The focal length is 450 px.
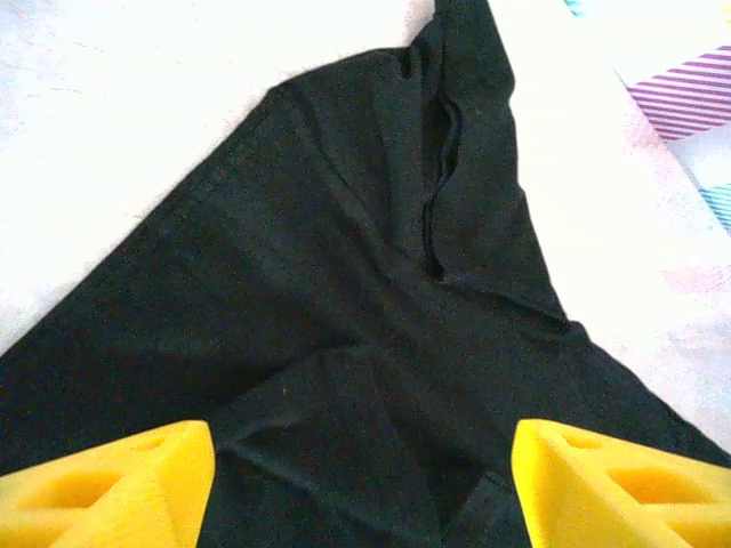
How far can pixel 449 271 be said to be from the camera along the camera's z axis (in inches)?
9.86

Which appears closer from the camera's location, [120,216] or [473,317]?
[120,216]

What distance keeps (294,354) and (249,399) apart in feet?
0.102

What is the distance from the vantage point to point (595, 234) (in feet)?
1.165

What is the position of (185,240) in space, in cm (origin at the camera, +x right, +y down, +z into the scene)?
(-6.9, -1.4, 17.9)

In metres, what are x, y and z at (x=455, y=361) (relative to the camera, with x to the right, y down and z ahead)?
(0.055, 0.049, 0.255)

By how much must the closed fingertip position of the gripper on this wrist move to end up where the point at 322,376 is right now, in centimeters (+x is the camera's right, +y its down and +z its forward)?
(-1.7, 1.0, 10.7)

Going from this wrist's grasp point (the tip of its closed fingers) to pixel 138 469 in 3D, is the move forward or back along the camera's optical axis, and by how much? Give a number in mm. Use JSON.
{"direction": "back", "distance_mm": 23}

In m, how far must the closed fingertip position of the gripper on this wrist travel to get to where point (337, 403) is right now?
0.112

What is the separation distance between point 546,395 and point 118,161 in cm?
28.1

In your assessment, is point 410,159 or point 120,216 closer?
point 120,216

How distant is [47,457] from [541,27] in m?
0.399

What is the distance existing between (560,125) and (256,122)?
0.250 meters

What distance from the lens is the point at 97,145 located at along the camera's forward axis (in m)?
0.166

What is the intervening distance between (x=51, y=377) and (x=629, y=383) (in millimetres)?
387

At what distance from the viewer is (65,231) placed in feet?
0.517

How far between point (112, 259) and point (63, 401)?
5.1 centimetres

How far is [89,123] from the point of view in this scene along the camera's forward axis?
16.5 cm

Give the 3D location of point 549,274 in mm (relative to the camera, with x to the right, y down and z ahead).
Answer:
(135, -1, 315)

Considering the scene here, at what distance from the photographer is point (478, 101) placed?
26.3cm

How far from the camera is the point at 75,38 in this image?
0.540 ft

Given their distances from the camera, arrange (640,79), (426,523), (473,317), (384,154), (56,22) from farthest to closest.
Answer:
(640,79) → (473,317) → (384,154) → (426,523) → (56,22)

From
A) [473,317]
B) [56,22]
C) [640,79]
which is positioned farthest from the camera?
[640,79]

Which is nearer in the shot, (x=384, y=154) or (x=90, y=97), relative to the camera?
(x=90, y=97)

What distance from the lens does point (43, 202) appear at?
15.5 centimetres

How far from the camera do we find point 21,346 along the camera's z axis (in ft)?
0.481

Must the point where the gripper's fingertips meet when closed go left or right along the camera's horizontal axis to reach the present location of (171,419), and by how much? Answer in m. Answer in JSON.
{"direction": "left", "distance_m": 0.072}
